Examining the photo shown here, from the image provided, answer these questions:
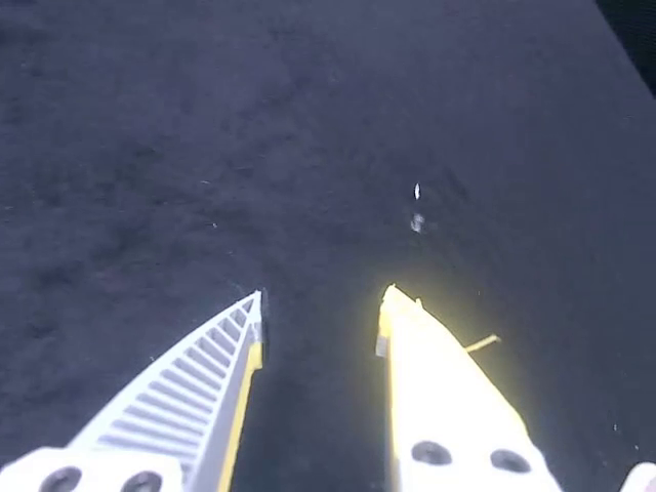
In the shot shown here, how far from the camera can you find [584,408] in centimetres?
22.9

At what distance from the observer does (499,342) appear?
0.725 feet

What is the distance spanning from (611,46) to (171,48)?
0.315 metres

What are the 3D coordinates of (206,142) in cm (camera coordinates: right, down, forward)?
(-4.5, -4.0, 19.2)

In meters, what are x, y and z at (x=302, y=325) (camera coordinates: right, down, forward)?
(-0.005, 0.035, 0.187)

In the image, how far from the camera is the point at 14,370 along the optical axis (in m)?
0.146

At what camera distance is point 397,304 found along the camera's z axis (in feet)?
0.418

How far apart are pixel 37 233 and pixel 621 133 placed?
13.47 inches

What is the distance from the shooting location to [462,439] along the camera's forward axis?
0.260 feet

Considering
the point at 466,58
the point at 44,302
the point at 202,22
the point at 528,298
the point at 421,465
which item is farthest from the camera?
the point at 466,58

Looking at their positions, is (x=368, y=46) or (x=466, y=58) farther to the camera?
(x=466, y=58)

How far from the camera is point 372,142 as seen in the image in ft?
0.741

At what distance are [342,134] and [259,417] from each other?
0.129 meters

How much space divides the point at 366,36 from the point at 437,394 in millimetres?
207

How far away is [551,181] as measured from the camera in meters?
0.270

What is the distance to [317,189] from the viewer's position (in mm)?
207

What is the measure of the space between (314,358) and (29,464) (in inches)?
4.90

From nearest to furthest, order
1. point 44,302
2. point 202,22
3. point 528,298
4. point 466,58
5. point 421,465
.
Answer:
point 421,465
point 44,302
point 202,22
point 528,298
point 466,58

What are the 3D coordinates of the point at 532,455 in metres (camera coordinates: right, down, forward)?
(0.035, 0.035, 0.076)

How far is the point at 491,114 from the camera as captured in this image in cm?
26.6

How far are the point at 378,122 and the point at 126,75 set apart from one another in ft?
0.379

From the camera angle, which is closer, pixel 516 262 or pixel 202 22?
pixel 202 22

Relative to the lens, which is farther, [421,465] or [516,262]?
[516,262]
